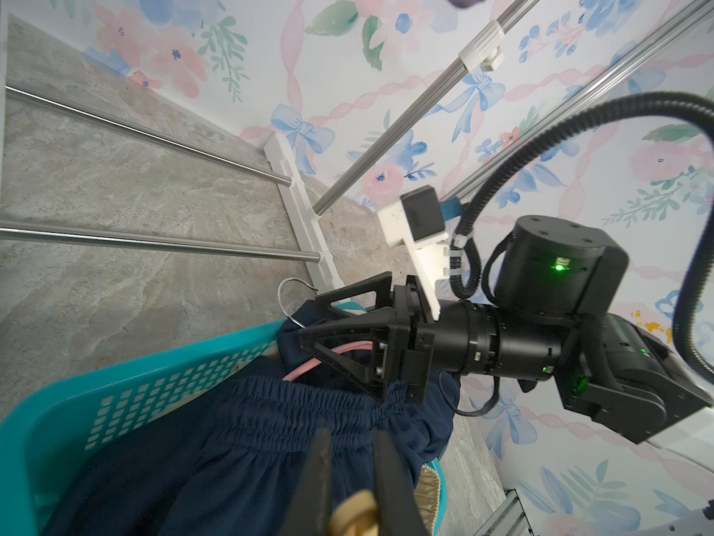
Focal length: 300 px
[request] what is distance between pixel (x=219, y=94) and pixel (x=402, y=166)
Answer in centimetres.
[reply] 45.7
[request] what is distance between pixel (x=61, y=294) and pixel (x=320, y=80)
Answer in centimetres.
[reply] 50.5
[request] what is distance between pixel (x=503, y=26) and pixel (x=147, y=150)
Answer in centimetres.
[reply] 48.4
